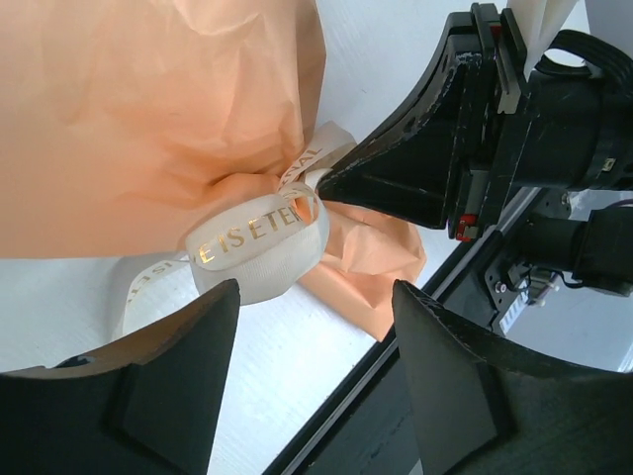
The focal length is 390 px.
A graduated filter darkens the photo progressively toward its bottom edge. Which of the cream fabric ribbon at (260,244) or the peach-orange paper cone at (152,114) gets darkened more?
the cream fabric ribbon
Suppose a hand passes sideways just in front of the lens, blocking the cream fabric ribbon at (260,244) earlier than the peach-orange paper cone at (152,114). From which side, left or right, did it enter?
right
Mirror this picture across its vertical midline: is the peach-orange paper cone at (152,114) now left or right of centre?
right
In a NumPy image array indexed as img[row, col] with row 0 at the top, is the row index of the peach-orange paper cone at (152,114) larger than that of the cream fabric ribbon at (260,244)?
no
